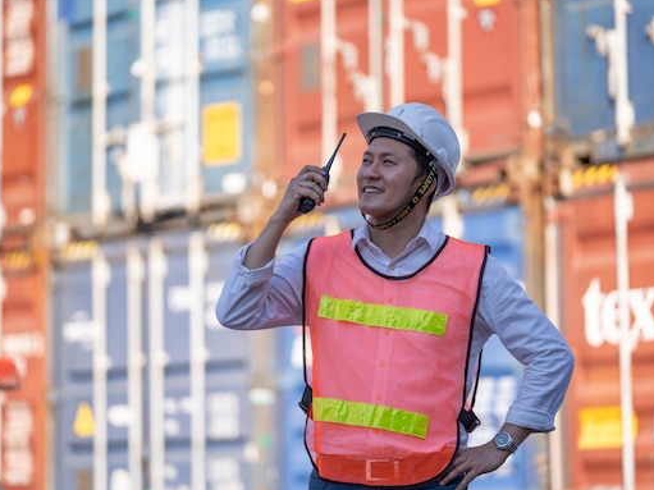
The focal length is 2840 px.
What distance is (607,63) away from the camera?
14.6 meters

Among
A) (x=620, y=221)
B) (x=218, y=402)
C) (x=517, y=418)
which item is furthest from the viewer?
(x=218, y=402)

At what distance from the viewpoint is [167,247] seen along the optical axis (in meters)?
18.4

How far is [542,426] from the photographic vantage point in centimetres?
658

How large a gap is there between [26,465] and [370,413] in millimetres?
13525

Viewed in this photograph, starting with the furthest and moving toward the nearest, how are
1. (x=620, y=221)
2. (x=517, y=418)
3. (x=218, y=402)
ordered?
(x=218, y=402) > (x=620, y=221) > (x=517, y=418)

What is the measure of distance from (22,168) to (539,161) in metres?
6.75

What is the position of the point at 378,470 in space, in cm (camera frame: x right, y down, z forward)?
(12, 52, 659)

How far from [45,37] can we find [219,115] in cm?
272

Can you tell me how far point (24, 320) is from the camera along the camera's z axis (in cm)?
2029

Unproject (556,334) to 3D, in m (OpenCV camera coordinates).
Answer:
(0.54, 0.21, 6.67)

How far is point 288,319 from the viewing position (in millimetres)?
7096

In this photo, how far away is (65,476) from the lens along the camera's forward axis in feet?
63.4

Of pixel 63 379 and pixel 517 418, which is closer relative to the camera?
pixel 517 418

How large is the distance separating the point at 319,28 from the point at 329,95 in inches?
18.3

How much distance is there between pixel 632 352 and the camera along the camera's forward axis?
14082 millimetres

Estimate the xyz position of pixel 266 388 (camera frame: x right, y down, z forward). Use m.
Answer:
(-0.37, 0.87, 17.28)

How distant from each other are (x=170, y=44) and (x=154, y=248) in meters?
1.38

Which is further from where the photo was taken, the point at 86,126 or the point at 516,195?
the point at 86,126

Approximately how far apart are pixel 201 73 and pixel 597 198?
4527 mm

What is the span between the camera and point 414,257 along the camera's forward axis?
22.7 feet

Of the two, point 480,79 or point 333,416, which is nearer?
point 333,416

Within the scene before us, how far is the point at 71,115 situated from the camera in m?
20.1
